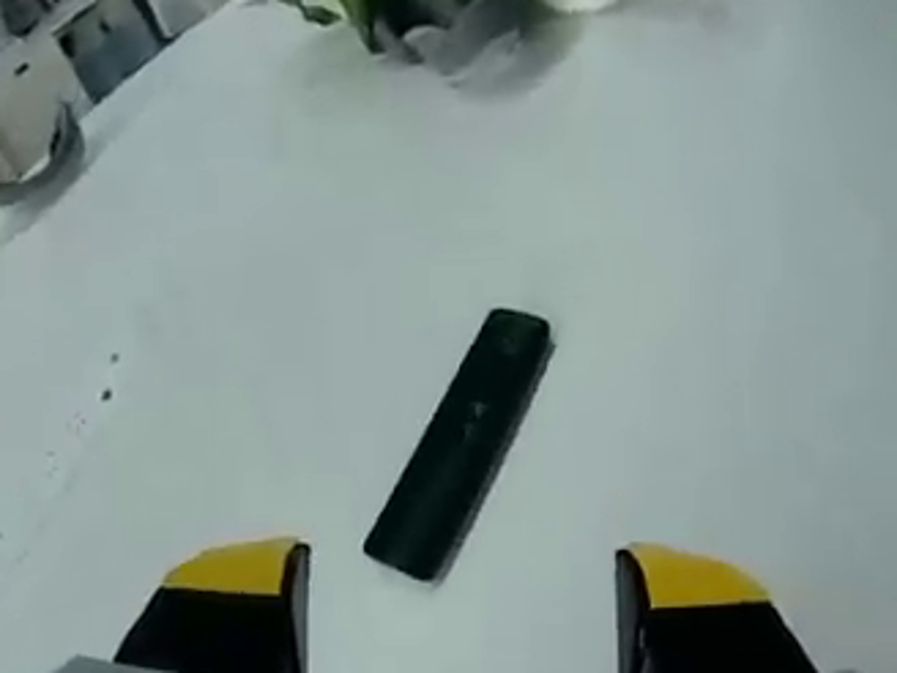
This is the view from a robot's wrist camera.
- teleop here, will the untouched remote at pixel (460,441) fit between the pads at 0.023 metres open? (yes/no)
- No.
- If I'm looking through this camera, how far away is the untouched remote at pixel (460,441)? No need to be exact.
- Close to 11 inches.
